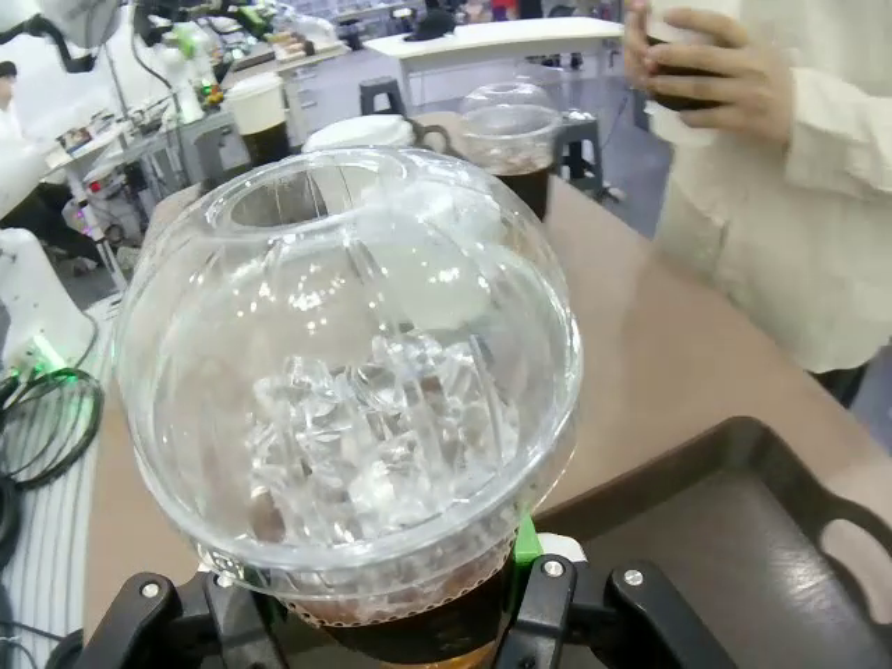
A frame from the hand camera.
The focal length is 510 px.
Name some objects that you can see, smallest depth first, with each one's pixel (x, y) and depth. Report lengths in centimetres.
1. brown serving tray: [731, 514], 27.3 cm
2. white table: [43, 579], 42.0 cm
3. white table: [468, 45], 173.3 cm
4. white table: [71, 163], 175.7 cm
5. white table: [155, 148], 196.4 cm
6. black stool: [208, 145], 219.2 cm
7. black stool: [567, 152], 229.7 cm
8. black stool: [640, 116], 309.7 cm
9. black stool: [370, 89], 319.8 cm

